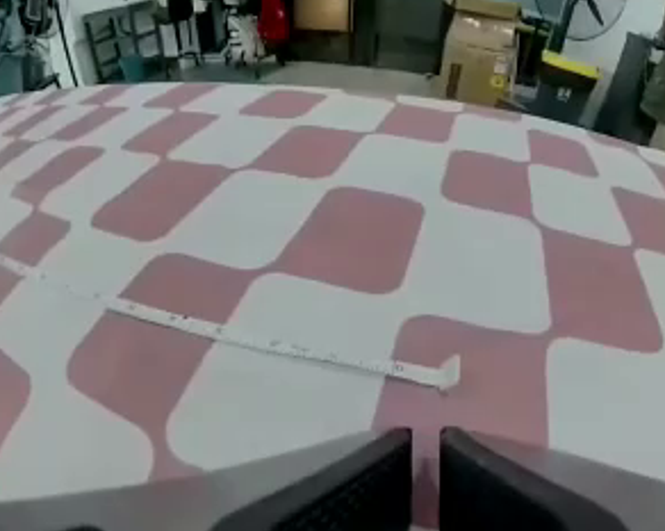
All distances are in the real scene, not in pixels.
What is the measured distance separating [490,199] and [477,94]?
7.780 ft

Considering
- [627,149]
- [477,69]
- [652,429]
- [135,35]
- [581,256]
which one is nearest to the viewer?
[652,429]

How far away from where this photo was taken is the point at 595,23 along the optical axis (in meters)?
1.67

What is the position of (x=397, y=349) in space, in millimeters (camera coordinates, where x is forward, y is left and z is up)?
(136, -25, -34)

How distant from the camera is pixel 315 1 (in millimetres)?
2727

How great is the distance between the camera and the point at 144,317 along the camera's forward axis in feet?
0.52

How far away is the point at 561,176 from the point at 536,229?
8.7cm

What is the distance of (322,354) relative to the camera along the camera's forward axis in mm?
139

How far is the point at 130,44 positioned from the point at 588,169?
4.29 meters

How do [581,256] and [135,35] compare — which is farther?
[135,35]

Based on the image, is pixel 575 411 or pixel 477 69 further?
pixel 477 69

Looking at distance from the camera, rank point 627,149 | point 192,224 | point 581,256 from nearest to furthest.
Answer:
point 581,256 → point 192,224 → point 627,149

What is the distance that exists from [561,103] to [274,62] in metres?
2.61

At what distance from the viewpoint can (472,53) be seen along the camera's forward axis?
1.95 m

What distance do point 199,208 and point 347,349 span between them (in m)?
0.14

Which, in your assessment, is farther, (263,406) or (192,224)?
(192,224)

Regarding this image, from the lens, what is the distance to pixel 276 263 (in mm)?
178

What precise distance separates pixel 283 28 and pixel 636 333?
11.000 feet

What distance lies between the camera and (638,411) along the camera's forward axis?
0.323 feet

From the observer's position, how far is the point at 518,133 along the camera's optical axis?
0.28 meters

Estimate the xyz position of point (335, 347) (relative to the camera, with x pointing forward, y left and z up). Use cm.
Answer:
(14.0, -0.1, -3.3)

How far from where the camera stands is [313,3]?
2752 mm

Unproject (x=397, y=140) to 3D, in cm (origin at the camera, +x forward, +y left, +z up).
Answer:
(27.2, -5.1, 10.4)
